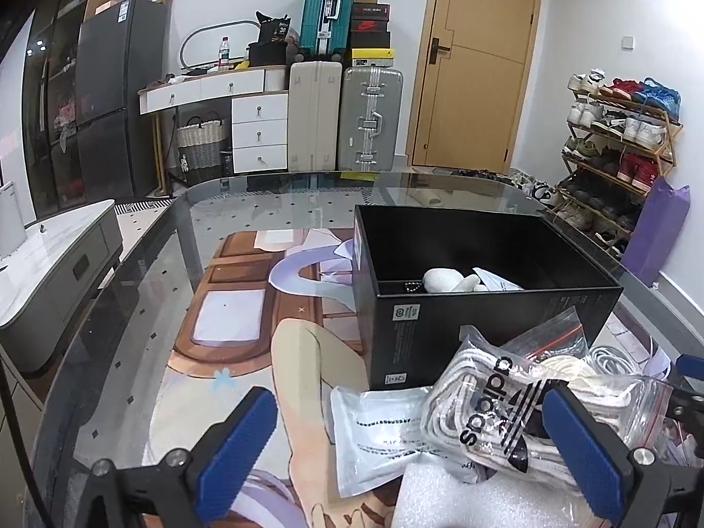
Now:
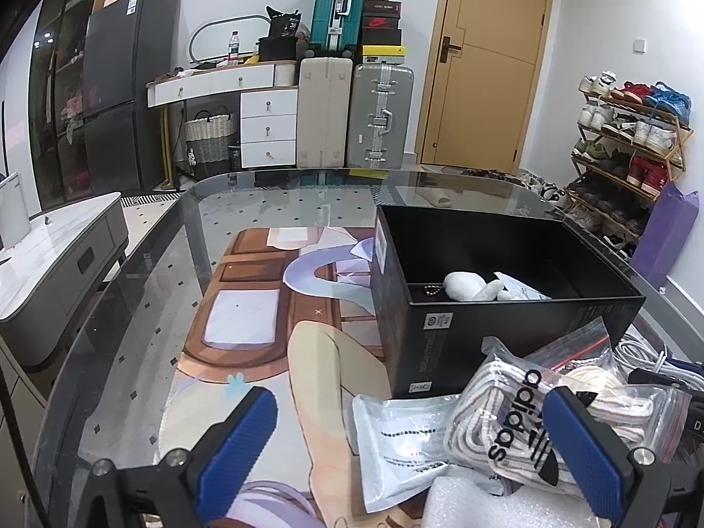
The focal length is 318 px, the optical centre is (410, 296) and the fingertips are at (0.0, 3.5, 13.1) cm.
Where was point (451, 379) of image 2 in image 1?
[427, 370]
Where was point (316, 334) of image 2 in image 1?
[298, 330]
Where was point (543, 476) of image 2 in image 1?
[513, 462]
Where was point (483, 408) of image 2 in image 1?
[456, 394]
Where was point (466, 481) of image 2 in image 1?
[437, 468]
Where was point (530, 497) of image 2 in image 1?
[502, 484]
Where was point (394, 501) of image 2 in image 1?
[367, 487]
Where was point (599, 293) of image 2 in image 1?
[574, 284]
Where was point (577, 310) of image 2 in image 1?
[548, 300]
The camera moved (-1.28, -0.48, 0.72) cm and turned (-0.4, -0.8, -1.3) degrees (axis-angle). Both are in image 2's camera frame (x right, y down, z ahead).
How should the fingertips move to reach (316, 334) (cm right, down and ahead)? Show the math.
Same point in image 1: (298, 330)
Lens distortion: too large to triangulate
Estimated depth ≈ 21.5 cm
Right of the camera ≈ -6.6 cm
Down from the camera ≈ 2.6 cm
From the fingertips = (right, down, depth) - fingertips = (-6.6, 2.6, 21.5) - (0.0, 3.5, 13.1) = (-6.6, -0.9, 8.4) cm
Would the fingertips close on that exact spot? no
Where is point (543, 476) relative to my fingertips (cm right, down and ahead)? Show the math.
Same point in image 1: (513, 462)
Lens distortion: too large to triangulate
Estimated depth ≈ 11.6 cm
Right of the camera ≈ 5.9 cm
Down from the camera ≈ 8.0 cm
From the fingertips = (right, down, depth) - fingertips = (5.9, 8.0, 11.6) - (0.0, 3.5, 13.1) = (5.9, 4.5, -1.5) cm
Would the fingertips close on that exact spot? no
